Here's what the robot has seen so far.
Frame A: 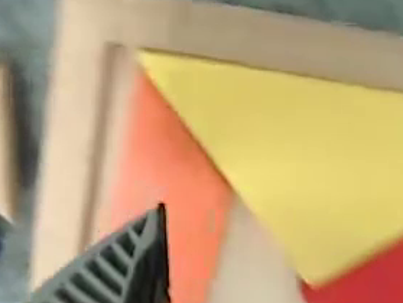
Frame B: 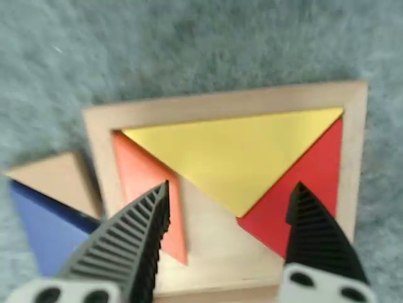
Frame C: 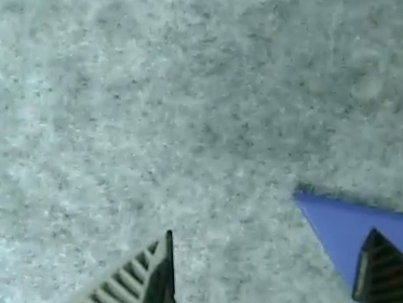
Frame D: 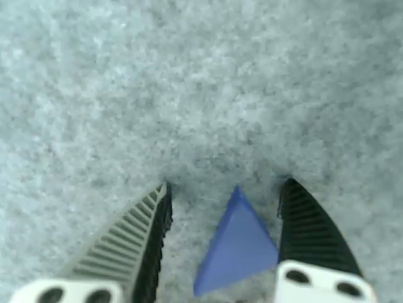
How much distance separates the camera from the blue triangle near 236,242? 12.1 cm
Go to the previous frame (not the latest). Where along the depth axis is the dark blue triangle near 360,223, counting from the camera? 14.6 cm
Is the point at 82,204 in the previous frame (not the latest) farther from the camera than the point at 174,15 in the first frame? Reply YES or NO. YES
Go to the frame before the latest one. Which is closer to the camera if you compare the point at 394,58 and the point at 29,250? The point at 394,58
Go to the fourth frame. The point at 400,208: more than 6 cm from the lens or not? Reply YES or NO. YES
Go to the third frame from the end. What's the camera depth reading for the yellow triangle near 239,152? 13.1 cm
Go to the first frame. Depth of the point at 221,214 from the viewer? 14.3 cm
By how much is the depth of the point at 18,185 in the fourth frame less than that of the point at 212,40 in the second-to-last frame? 2.4 cm
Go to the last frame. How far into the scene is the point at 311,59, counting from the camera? 9.0 cm
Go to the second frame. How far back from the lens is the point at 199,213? 14.4 cm
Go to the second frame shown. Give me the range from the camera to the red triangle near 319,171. 13.6 cm
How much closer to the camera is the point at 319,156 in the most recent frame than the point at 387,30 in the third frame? 2.9 cm
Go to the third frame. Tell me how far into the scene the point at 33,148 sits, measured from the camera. 14.6 cm
